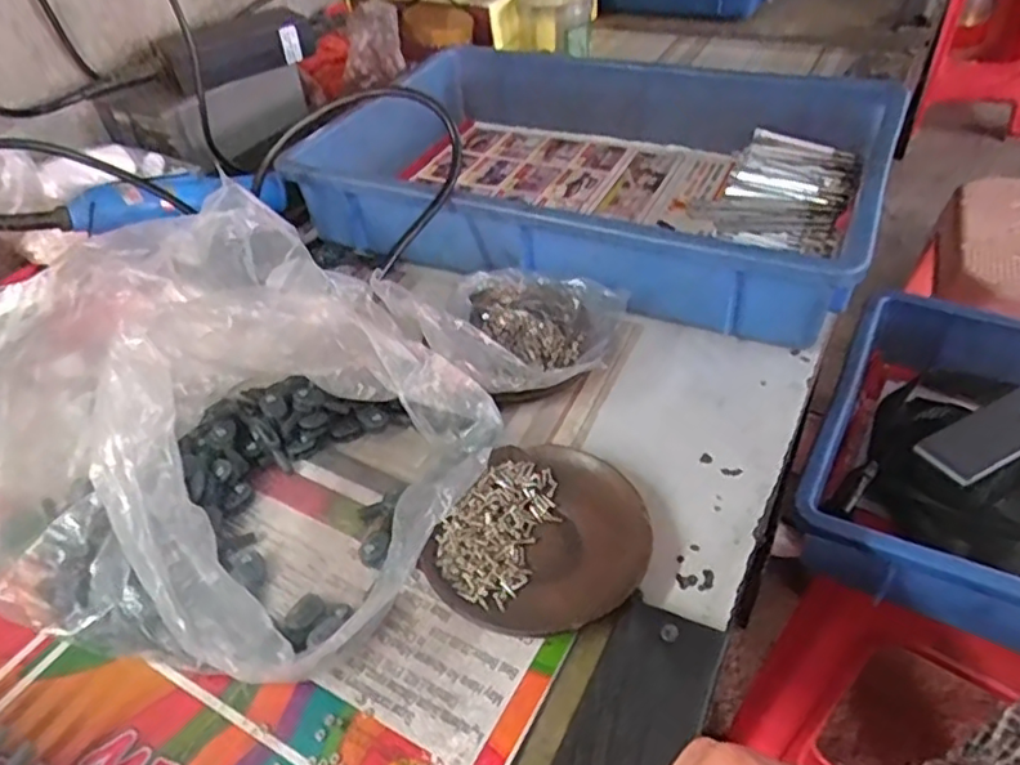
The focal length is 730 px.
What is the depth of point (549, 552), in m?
0.362
